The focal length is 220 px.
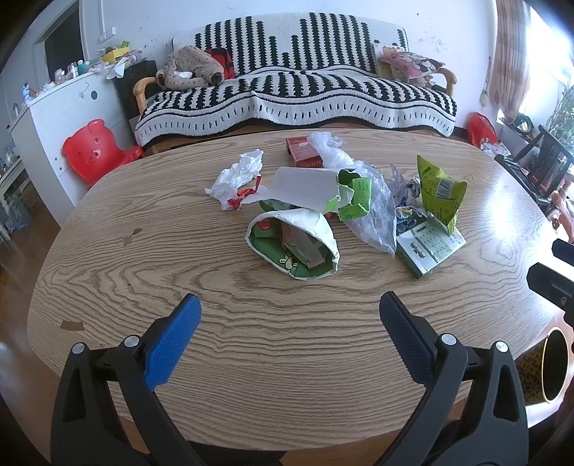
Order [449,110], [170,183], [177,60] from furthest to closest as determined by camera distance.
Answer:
[177,60]
[449,110]
[170,183]

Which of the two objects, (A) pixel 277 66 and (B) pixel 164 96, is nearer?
(B) pixel 164 96

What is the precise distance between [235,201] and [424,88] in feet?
3.980

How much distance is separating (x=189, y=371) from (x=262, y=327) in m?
0.083

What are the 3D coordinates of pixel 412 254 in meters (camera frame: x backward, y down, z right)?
(-0.213, 0.024, 0.135)

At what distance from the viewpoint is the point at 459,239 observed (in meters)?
0.221

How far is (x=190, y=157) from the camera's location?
421 millimetres

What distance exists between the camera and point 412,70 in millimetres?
804

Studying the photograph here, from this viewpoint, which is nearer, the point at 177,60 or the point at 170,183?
the point at 170,183

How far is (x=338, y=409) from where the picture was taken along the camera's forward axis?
5.18 inches

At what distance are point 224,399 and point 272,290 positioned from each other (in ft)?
0.382

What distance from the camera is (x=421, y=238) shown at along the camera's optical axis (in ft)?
0.746

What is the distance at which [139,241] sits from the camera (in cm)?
26.7

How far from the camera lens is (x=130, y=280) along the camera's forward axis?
223 mm

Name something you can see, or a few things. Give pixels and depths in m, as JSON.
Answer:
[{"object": "table", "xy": [251, 323], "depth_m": 0.191}]

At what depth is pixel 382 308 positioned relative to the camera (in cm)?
10.5

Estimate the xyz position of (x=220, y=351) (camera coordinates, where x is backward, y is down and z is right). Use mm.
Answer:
(-171, 107, -61)

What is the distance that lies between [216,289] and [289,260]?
3.23 inches
